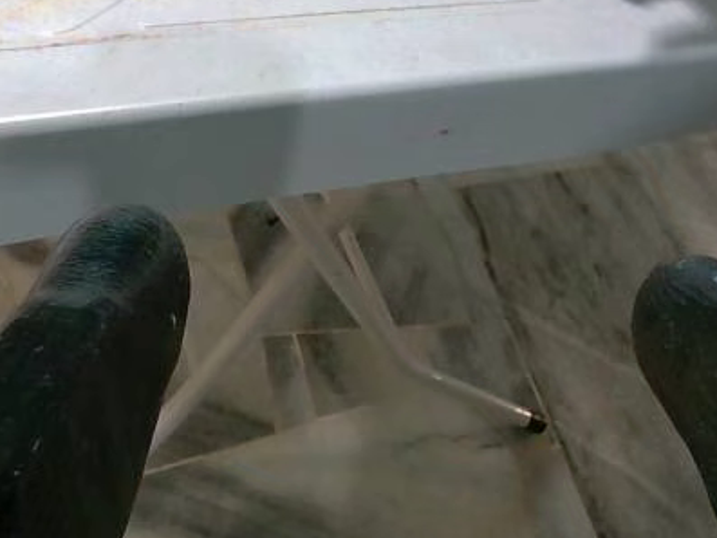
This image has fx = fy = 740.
In this picture, how far from the camera is the spot at (x=470, y=376)? Around 967 mm.
What is the distance between the camera and the spot at (x=512, y=230)? Approximately 1124 mm.
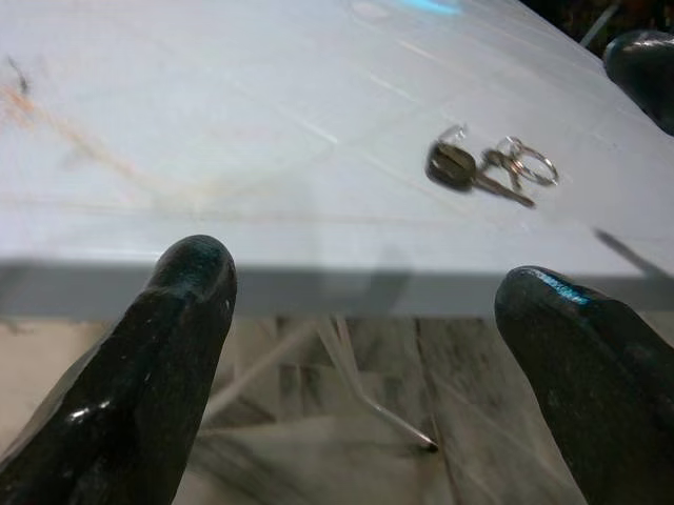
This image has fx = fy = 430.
In this picture, how far from the camera is the spot at (x=495, y=126)? Around 356 mm.
What is the distance between the camera and the spot at (x=313, y=165)? Approximately 261 mm.
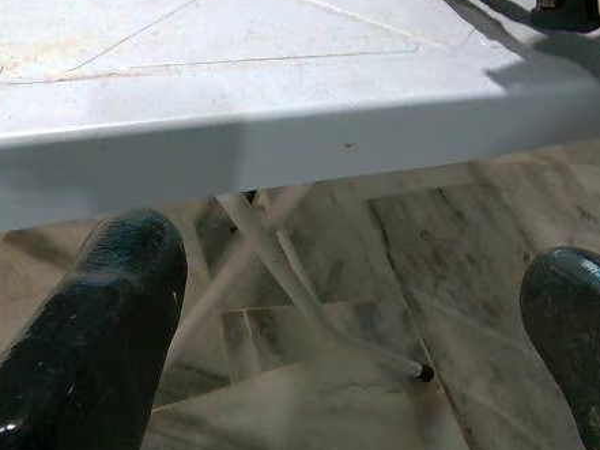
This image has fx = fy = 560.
In this picture, how far from the camera is the spot at (x=377, y=301)? Around 997 mm.
What is the distance between the camera and the spot at (x=418, y=396)? Approximately 898 mm.
